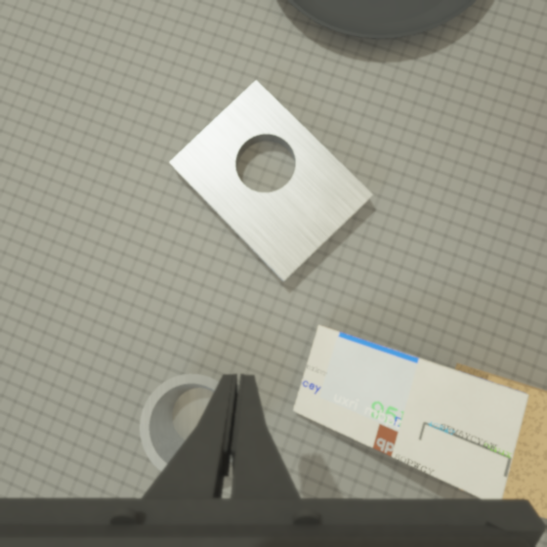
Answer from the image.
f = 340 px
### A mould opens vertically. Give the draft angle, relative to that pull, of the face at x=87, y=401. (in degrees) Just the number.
90

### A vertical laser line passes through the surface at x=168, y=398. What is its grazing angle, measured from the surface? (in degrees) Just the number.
23

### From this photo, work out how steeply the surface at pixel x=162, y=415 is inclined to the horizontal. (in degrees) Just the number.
68

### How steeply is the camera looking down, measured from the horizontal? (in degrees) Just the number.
85

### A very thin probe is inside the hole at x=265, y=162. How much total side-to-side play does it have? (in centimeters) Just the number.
3.4

